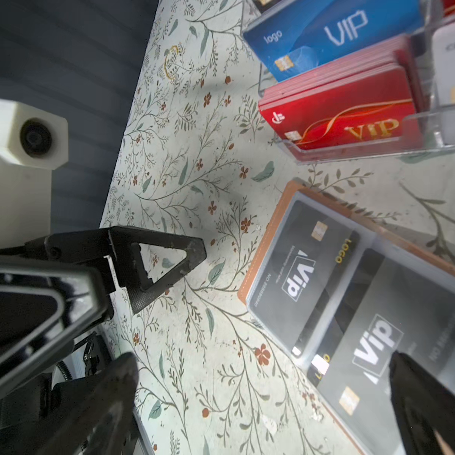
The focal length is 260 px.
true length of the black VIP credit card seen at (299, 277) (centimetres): 8.8
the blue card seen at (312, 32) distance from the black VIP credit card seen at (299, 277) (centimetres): 13.7
